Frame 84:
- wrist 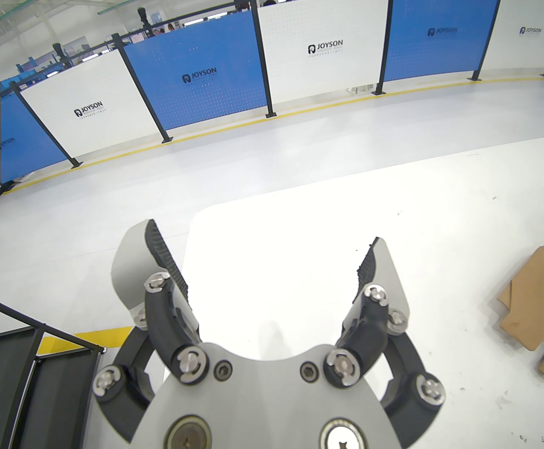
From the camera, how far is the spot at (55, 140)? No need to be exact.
In camera coordinates, the spot at (55, 140) has a depth of 2.5 m.
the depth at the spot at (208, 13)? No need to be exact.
The spot at (208, 13) appears at a camera distance of 2.0 m.
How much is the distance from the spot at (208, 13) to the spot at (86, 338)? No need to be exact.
The estimated distance from the spot at (86, 338) to the spot at (208, 13) is 3.1 m.
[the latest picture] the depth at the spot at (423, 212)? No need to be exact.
The spot at (423, 212) is at a depth of 0.3 m.
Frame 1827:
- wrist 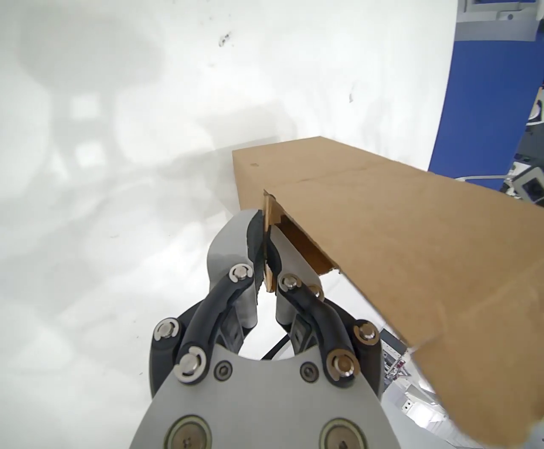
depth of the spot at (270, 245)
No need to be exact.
Relative to the camera, the spot at (270, 245) sits at a depth of 0.1 m.
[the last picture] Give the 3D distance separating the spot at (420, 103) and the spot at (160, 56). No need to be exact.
distance from the spot at (420, 103) to the spot at (160, 56) is roughly 0.4 m
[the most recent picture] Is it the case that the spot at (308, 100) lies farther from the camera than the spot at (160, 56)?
yes
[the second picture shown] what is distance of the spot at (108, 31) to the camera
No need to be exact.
The depth of the spot at (108, 31) is 0.1 m.
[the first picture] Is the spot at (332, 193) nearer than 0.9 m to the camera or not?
yes
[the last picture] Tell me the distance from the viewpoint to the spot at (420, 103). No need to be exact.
The distance from the camera to the spot at (420, 103) is 0.3 m.
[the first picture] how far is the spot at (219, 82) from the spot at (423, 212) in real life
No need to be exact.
From the spot at (423, 212) to the spot at (219, 82) it is 2.8 m.
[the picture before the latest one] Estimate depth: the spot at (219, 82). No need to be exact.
Relative to the camera, the spot at (219, 82) sits at a depth of 2.4 m.
